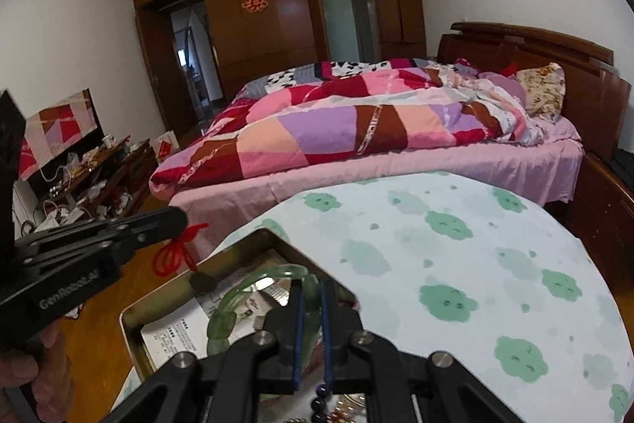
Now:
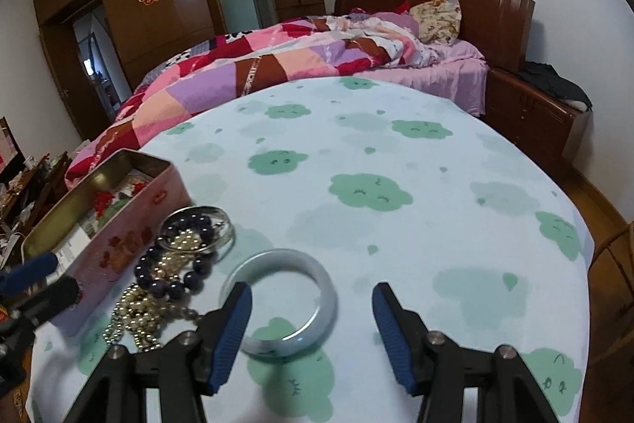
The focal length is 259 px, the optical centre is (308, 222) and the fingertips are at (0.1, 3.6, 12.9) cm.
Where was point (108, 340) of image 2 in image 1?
out of view
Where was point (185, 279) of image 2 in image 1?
out of view
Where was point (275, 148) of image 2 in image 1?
[444, 282]
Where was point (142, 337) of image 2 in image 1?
out of view
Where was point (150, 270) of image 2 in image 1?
[326, 415]
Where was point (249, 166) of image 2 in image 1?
[421, 301]
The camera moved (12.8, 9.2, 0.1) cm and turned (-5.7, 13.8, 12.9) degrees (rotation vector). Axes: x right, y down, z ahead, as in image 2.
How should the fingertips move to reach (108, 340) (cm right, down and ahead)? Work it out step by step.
In image 1: out of view, so can't triangulate
Estimated depth ~ 14.0 cm
Right of the camera ~ -15.5 cm
Down from the camera ~ 9.1 cm
From the fingertips = (right, down, depth) - fingertips = (-15.5, 9.1, 14.0) - (0.1, 3.6, 12.9) = (-15.6, 5.5, 1.1) cm
Between the fingers? no
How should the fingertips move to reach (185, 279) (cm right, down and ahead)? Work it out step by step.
In image 1: out of view, so can't triangulate
Estimated depth ~ 16.6 cm
Right of the camera ~ -8.7 cm
Down from the camera ~ 4.0 cm
From the fingertips = (right, down, depth) - fingertips = (-8.7, 4.0, 16.6) - (0.1, 3.6, 12.9) = (-8.8, 0.4, 3.7) cm
Between the fingers? no
